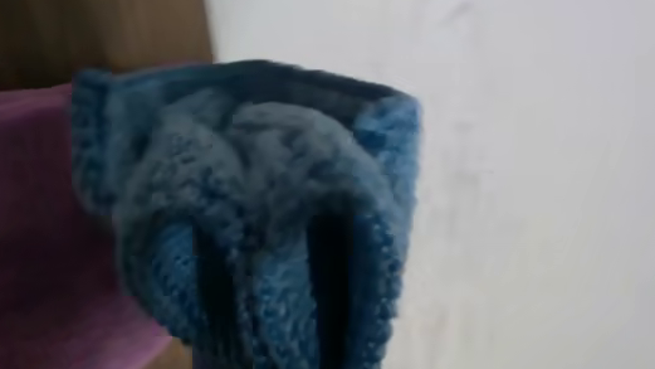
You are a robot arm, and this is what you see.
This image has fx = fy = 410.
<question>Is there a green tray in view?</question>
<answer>No, there isn't one.</answer>
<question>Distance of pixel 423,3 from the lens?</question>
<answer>Roughly 24.8 centimeters.</answer>
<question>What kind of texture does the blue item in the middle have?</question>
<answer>It has a bumpy, fuzzy texture like looped or knitted fabric.</answer>
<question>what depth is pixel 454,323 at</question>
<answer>Close to 33.8 centimeters.</answer>
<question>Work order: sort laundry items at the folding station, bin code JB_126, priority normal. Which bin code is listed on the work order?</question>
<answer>The bin code listed is JB_126.</answer>
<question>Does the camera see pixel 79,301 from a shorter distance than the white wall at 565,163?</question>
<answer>Yes</answer>
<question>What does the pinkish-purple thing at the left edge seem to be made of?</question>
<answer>It seems to be made of soft fabric.</answer>
